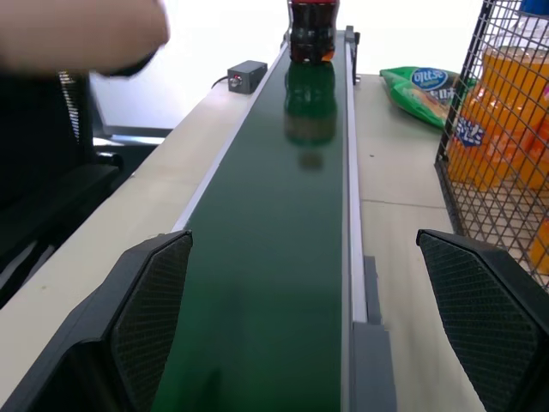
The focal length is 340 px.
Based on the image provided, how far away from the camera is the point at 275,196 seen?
0.648ft

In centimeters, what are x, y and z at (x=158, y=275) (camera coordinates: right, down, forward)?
(-2.6, 1.5, 7.7)

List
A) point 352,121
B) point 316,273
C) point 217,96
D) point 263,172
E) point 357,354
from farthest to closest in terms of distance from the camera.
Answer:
point 217,96 → point 352,121 → point 263,172 → point 316,273 → point 357,354

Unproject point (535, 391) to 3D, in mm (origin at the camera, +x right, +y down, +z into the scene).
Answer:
(47, 33, 60)

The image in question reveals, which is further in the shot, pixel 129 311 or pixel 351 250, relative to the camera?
pixel 351 250

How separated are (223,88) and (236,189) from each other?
0.401m

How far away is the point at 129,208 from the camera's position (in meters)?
0.311

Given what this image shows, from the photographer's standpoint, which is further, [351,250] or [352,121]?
[352,121]

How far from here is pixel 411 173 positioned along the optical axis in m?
0.346

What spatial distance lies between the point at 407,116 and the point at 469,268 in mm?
426

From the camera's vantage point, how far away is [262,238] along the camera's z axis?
0.169m

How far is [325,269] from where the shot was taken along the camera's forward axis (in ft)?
0.500

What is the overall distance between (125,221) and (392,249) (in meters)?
0.225

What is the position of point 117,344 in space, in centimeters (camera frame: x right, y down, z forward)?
(-2.7, 2.4, 5.8)

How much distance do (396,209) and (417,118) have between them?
210 mm

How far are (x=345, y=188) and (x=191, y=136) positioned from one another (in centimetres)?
27.8

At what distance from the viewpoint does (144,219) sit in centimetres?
29.7

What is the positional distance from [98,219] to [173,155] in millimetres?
120

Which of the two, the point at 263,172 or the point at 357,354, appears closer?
the point at 357,354

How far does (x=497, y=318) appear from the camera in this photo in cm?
6.7

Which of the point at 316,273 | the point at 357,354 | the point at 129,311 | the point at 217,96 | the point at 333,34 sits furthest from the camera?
the point at 217,96

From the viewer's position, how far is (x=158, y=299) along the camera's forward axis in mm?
76

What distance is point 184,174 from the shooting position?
0.354 m
